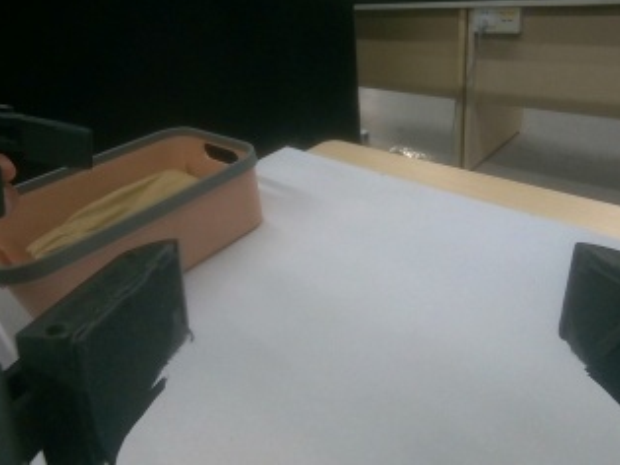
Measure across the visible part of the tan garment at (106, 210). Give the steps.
Physical span ≈ 19.5 cm
Opposite edges: (27, 249), (183, 173)
Apparent span = √((183 - 27)² + (249 - 173)²) = 174 px
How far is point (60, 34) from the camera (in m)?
0.845
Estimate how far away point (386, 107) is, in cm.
284.6
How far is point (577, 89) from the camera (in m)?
1.509
